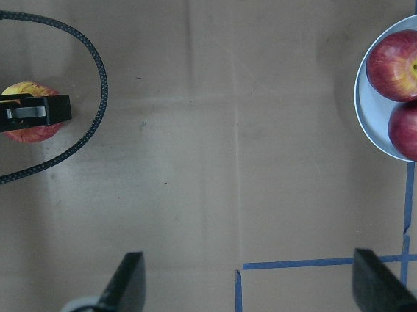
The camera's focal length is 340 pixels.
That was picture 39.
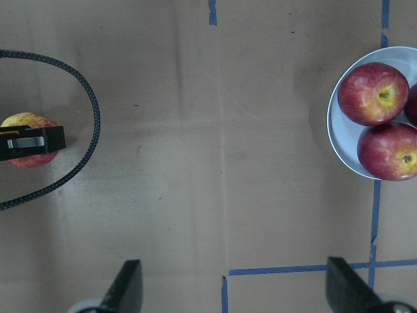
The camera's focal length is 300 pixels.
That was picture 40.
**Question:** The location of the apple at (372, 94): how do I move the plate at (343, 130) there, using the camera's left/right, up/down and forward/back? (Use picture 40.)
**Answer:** Right 0.003 meters, up 0.037 meters, back 0.071 meters.

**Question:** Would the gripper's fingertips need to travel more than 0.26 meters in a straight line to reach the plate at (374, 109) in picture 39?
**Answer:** Yes.

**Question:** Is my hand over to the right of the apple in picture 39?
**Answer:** No.

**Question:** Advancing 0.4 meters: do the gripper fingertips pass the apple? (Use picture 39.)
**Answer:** Yes.

